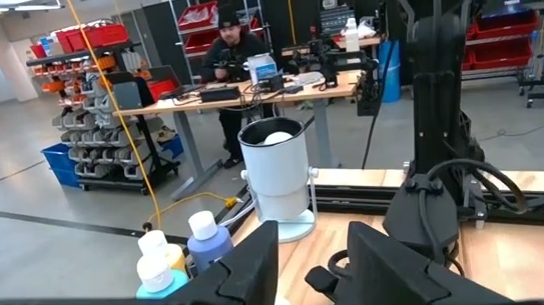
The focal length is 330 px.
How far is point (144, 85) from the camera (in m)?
2.406
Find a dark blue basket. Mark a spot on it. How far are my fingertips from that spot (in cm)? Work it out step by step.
Where the fingertips would meet: at (315, 238), depth ~ 11.0 cm
Dark blue basket: at (56, 153), depth ~ 321.3 cm
Forward = object depth - fingertip depth = 321.3 - 11.0 = 310.3 cm
Right of the fingertips ~ -229.8 cm
Down from the fingertips ~ -30.3 cm
Straight-line distance = sqrt(forward**2 + right**2 + down**2) = sqrt(310.3**2 + (-229.8)**2 + (-30.3)**2) = 387.3 cm
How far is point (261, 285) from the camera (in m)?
0.078
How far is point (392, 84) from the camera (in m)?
3.965
